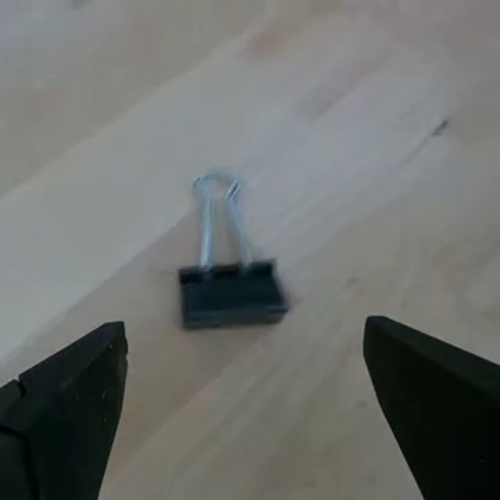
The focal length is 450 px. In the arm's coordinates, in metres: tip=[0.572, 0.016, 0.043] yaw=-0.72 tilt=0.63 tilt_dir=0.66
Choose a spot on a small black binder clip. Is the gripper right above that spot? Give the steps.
Small black binder clip: at (231, 292)
Going straight down, the gripper lands at: (216, 344)
Offset right in the picture ≈ 0.003 m
Offset up in the picture ≈ 0.016 m
Picture right, in the arm's axes = (cos(yaw), sin(yaw)) = (cos(-0.72), sin(-0.72)) = (0.752, -0.659)
Picture up, in the arm's axes = (-sin(yaw), cos(yaw)) = (0.659, 0.752)
Move = offset right × picture right + offset up × picture up = 0.003 × (0.752, -0.659) + 0.016 × (0.659, 0.752) = (0.013, 0.010) m
New position = tip + move = (0.572, 0.016) + (0.013, 0.010) = (0.585, 0.026) m
Distance to move = √(0.013² + 0.010²) = 0.016 m
Lined up (within 0.02 m)? 0.016 < 0.02, so yes
